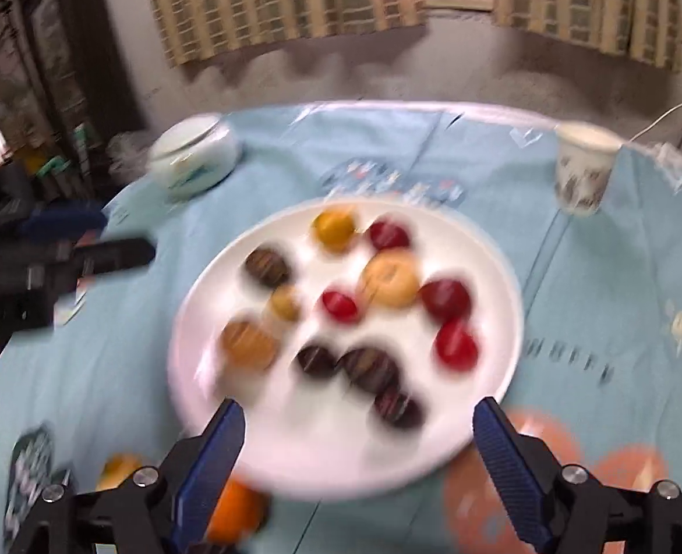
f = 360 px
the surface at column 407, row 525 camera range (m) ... 0.165
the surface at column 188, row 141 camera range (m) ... 0.420
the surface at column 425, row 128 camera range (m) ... 0.455
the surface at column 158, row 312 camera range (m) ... 0.320
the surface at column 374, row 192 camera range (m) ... 0.382
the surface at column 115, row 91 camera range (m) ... 1.173
